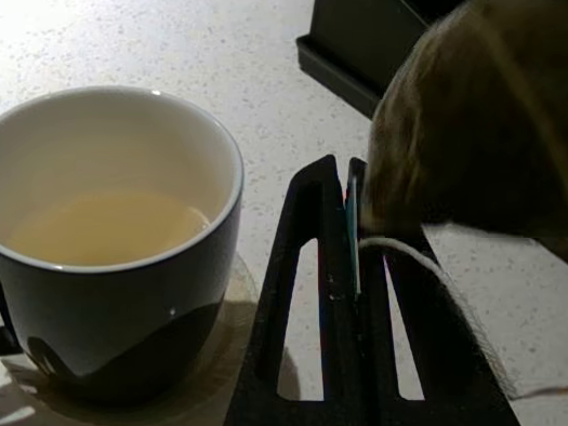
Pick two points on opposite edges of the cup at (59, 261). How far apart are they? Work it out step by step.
Actual size ≈ 10.2 cm
Opposite edges: (30, 358), (113, 88)
Size in the image = √((113 - 30)² + (358 - 88)²) = 282 px
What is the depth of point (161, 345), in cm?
24.2
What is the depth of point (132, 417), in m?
0.270
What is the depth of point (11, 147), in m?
0.244
